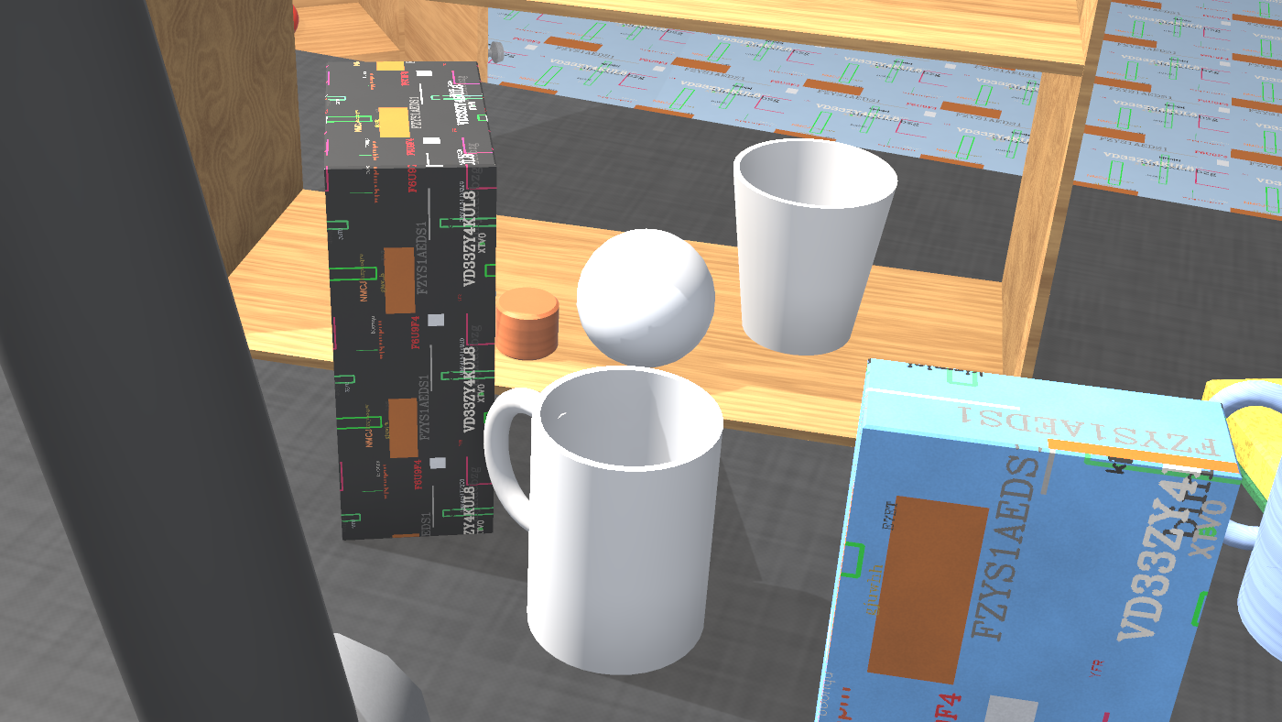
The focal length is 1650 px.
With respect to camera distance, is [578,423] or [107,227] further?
[578,423]

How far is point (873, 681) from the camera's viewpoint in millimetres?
500

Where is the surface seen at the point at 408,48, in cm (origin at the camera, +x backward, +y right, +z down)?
(-234.4, -32.9, -44.4)

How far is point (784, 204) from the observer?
0.771 meters

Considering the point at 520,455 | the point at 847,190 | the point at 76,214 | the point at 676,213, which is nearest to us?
the point at 76,214

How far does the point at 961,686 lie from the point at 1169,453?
0.321 ft

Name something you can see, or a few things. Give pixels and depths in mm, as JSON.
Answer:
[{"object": "cylinder", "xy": [526, 323], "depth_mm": 792}, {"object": "box", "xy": [411, 294], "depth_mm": 628}]

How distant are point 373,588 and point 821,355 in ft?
0.895

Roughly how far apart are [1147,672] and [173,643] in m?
0.279

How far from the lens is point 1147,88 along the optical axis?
3600 mm

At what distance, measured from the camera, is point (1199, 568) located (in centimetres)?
46.1

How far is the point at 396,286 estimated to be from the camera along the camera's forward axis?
625mm

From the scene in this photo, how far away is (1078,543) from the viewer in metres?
0.463

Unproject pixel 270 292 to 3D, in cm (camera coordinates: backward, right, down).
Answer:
(-84.7, -19.0, -3.5)

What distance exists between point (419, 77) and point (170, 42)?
149 mm

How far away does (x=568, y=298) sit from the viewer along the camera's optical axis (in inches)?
33.82

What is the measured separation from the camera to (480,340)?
64.3 centimetres

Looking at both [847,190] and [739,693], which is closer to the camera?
[739,693]
